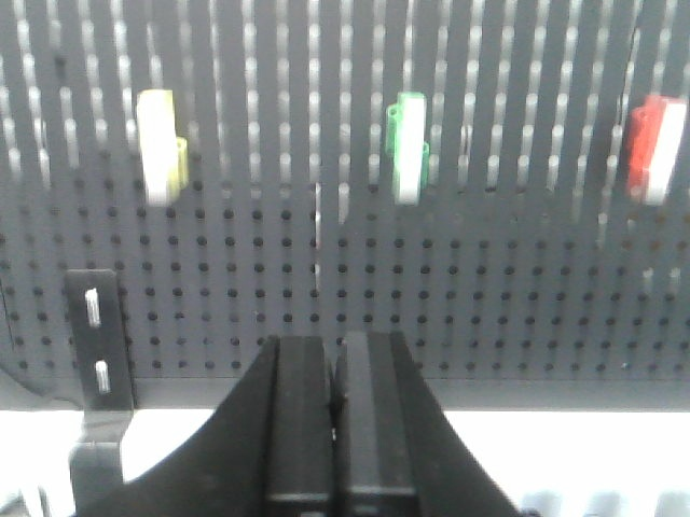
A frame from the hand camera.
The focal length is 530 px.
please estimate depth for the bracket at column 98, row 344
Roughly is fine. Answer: 32 centimeters
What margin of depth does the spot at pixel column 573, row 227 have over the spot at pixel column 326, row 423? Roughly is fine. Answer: 22 centimeters
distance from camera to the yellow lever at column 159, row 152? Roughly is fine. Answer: 27 centimeters
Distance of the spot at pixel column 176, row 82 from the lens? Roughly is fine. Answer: 27 centimeters
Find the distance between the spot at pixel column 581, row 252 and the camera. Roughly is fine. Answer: 30 centimeters
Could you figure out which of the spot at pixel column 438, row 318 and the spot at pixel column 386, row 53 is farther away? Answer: The spot at pixel column 438, row 318
